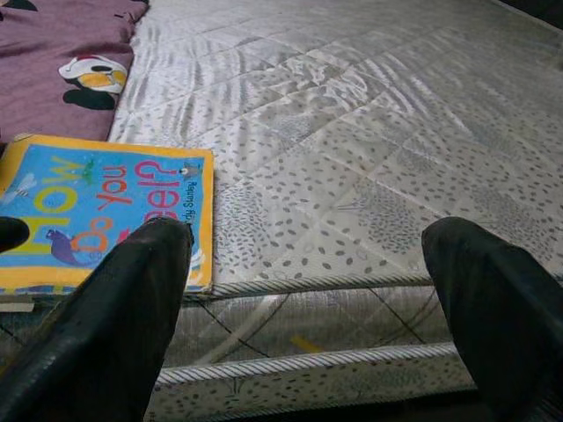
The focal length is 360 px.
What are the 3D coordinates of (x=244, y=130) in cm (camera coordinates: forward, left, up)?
(46.2, 4.9, 10.0)

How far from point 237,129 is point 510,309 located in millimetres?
424

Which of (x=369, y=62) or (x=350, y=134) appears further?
(x=369, y=62)

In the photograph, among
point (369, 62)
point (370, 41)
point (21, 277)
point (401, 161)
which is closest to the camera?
point (21, 277)

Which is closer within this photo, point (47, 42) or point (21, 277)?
point (21, 277)

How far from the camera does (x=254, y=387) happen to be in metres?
0.322

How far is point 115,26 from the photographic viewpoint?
0.598 m

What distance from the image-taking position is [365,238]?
34.7 cm

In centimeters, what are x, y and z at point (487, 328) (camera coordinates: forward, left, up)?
(7.5, -4.3, -2.5)

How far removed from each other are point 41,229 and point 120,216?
0.058 meters

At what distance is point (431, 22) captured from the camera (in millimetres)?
1001

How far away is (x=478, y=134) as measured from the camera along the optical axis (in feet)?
1.758

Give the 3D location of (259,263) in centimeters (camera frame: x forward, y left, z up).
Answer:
(31.1, 2.0, -4.8)

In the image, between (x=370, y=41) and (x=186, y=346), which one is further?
(x=370, y=41)

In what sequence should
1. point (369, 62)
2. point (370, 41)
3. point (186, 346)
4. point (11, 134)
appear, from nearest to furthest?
point (186, 346) → point (11, 134) → point (369, 62) → point (370, 41)

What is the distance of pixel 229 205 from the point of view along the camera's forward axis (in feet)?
1.183

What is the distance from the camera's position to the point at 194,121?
46.4 centimetres

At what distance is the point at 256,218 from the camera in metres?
0.351

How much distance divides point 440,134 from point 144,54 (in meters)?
0.490

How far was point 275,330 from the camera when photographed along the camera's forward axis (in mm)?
294

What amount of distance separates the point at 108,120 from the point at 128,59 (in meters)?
0.184

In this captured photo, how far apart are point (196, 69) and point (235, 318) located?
44.0 cm

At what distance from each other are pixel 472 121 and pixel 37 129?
594mm
